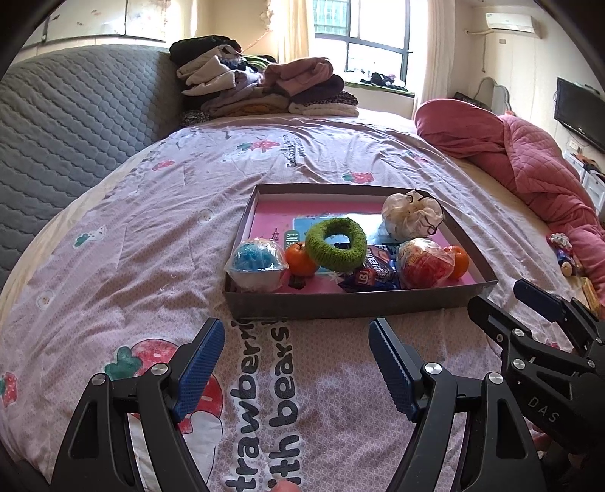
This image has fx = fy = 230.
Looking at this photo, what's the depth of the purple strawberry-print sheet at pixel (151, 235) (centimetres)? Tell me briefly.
Roughly 29.4 cm from the viewpoint.

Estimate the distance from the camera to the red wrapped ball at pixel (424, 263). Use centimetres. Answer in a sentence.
The red wrapped ball at pixel (424, 263) sits about 19.7 cm away.

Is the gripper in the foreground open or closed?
It is open.

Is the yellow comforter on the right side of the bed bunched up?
The bunched comforter is pink, not yellow.

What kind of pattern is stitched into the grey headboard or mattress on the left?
It has a quilted pattern of stitched lines.

